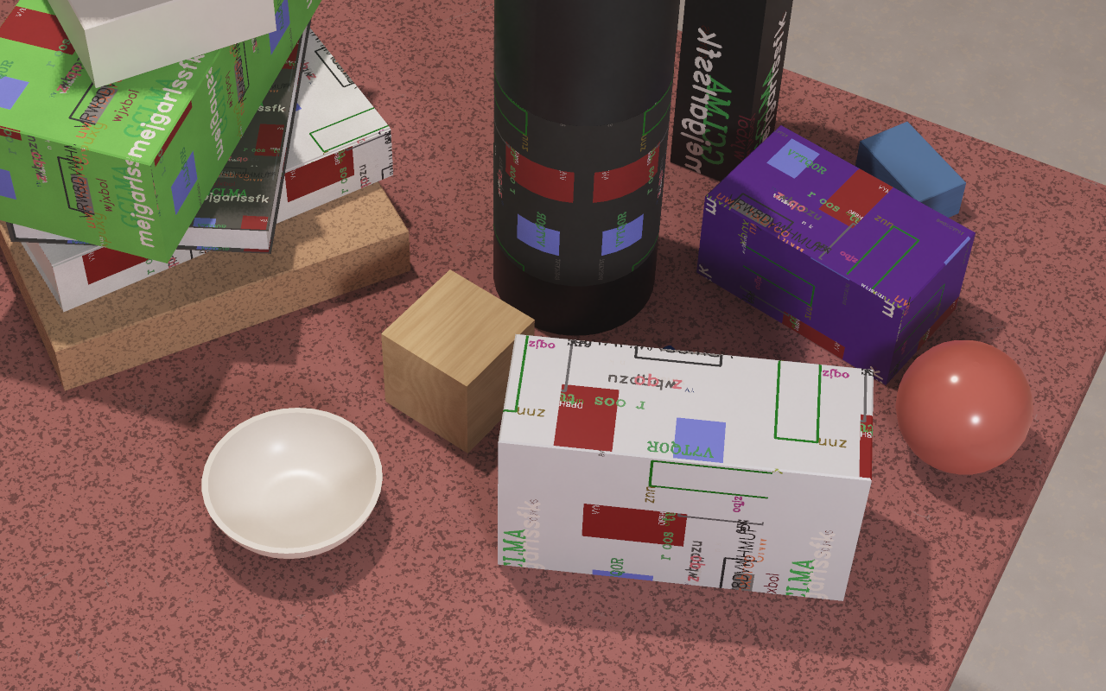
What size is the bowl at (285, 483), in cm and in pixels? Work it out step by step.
Physical size ~ 8.6 cm
Opposite edges: (202, 483), (381, 483)
Size in the image = 381 - 202 = 179 px
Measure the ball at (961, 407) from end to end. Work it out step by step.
Physical size ~ 6.6 cm
Opposite edges: (896, 407), (1032, 407)
Size in the image = 1032 - 896 = 136 px
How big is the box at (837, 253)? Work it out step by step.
Physical size ~ 14.1 cm
Opposite edges: (719, 183), (946, 318)
Size in the image = sqrt((946 - 719)**2 + (318 - 183)**2) = 264 px
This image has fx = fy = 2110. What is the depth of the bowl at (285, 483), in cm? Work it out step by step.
Depth = focal length * physical size / size in the image = 2110 * 8.6 / 179 = 101.4 cm
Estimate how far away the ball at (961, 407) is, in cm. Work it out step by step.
Depth = focal length * physical size / size in the image = 2110 * 6.6 / 136 = 102.4 cm
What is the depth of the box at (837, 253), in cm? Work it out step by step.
Depth = focal length * physical size / size in the image = 2110 * 14.1 / 264 = 112.7 cm
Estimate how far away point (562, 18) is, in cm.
95.2
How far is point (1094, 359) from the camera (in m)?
1.12
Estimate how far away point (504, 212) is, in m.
1.08
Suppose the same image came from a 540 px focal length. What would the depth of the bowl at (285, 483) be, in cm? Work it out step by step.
Depth = focal length * physical size / size in the image = 540 * 8.6 / 179 = 25.9 cm
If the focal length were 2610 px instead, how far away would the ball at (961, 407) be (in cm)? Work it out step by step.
Depth = focal length * physical size / size in the image = 2610 * 6.6 / 136 = 126.7 cm
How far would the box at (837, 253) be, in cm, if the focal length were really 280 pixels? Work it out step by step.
Depth = focal length * physical size / size in the image = 280 * 14.1 / 264 = 15.0 cm
